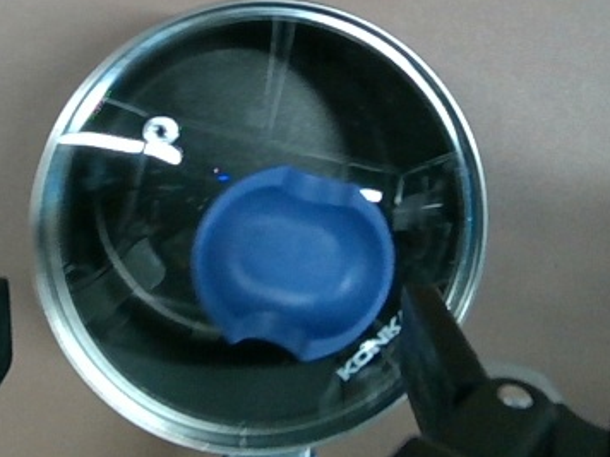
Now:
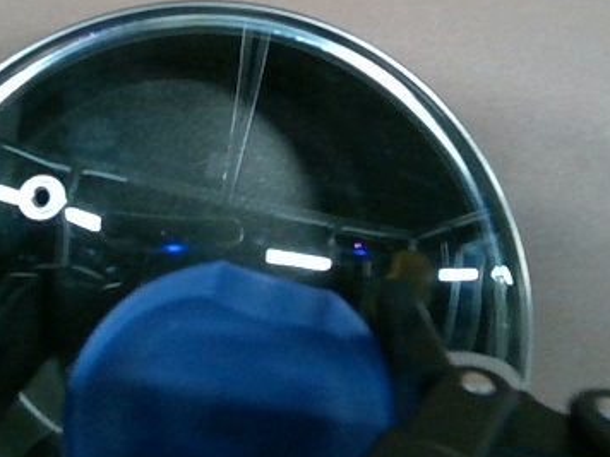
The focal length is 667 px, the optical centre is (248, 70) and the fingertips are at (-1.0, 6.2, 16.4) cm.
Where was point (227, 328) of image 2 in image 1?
[290, 206]
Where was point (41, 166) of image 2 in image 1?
[145, 117]
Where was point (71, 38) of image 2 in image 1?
[170, 26]
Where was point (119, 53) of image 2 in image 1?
[201, 33]
